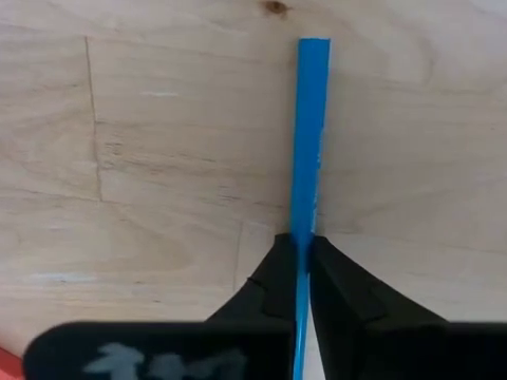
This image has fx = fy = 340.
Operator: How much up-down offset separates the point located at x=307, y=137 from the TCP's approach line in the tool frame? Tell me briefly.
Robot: Nudge it 1.5 inches up.
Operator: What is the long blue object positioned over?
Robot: A pale wooden surface
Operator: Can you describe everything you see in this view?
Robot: I see a long, thin blue stick or strip between the black fingers of my gripper. Behind it is a pale wooden surface with visible grain and seams. A bit of something red shows in the bottom left corner.
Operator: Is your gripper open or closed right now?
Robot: It is closed around a thin blue object.
